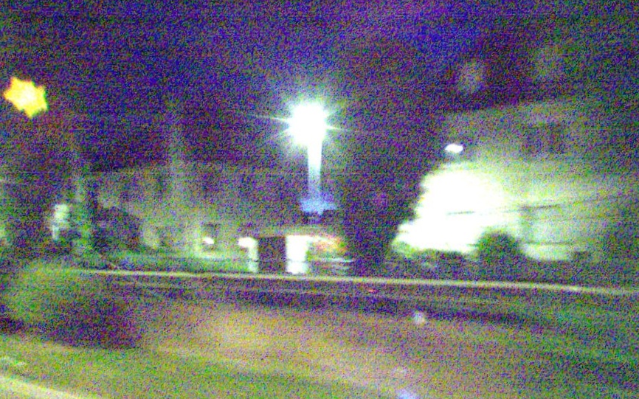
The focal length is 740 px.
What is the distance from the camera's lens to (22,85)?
39.2 feet

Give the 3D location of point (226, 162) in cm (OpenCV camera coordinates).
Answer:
(-512, -195, 4122)

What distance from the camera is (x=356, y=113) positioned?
1776 cm

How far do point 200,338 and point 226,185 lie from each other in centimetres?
3284

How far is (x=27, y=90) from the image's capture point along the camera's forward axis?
39.4 feet

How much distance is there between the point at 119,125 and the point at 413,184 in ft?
31.9

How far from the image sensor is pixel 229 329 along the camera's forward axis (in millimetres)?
8232

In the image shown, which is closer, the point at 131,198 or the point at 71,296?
the point at 71,296

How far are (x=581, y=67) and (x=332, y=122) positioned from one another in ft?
42.9

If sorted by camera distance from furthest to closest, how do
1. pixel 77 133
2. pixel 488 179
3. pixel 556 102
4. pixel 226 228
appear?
pixel 226 228 → pixel 488 179 → pixel 556 102 → pixel 77 133

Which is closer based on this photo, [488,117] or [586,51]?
[586,51]

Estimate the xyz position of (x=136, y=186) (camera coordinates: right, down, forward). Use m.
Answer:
(-10.53, -0.67, 43.17)

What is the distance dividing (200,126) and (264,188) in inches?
199

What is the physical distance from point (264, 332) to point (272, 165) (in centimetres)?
3614

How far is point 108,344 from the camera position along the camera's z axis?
9919mm

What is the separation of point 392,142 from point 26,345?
9636 mm

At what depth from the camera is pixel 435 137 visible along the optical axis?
17.6m

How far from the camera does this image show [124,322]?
9722mm

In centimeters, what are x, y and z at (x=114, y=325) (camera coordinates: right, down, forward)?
(-275, 165, 992)

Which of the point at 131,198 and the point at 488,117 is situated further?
the point at 131,198

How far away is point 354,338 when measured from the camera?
7082mm

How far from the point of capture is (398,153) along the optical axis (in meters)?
17.4

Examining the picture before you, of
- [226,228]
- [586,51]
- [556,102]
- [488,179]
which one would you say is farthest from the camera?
[226,228]
